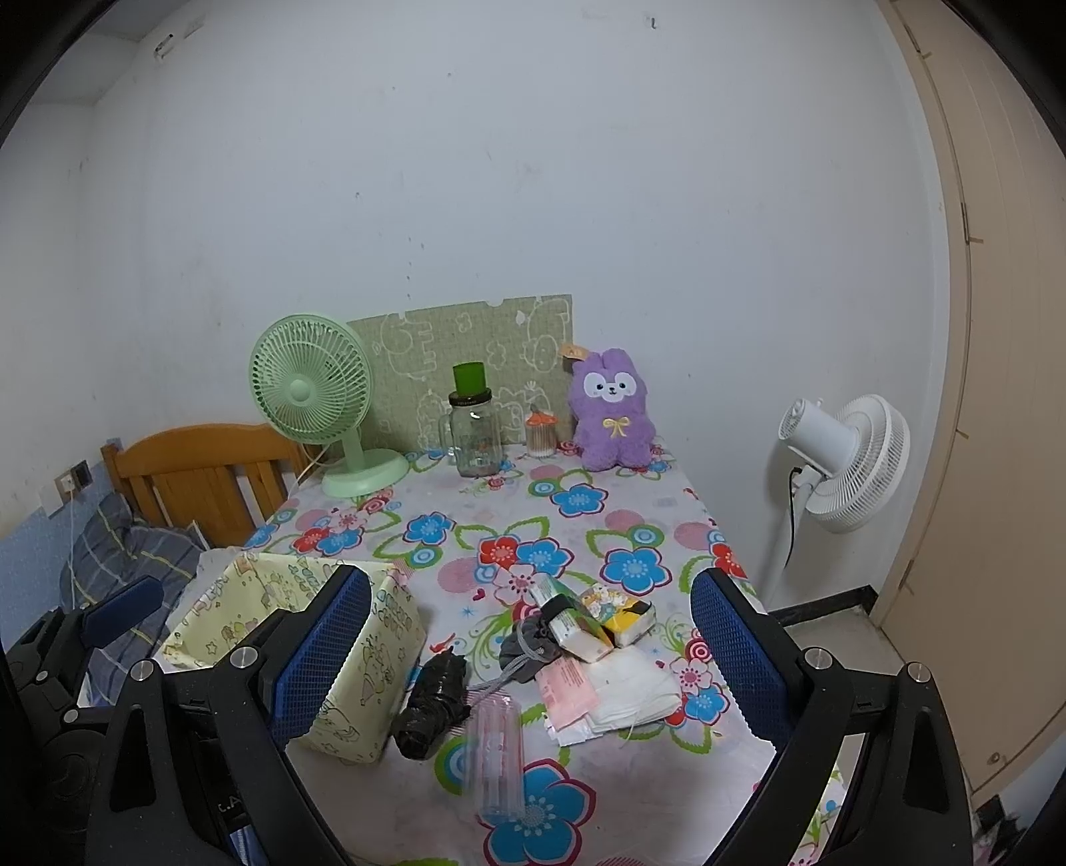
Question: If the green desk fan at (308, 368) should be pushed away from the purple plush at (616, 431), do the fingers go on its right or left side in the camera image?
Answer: right

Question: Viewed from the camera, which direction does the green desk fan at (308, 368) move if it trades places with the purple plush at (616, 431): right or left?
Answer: right

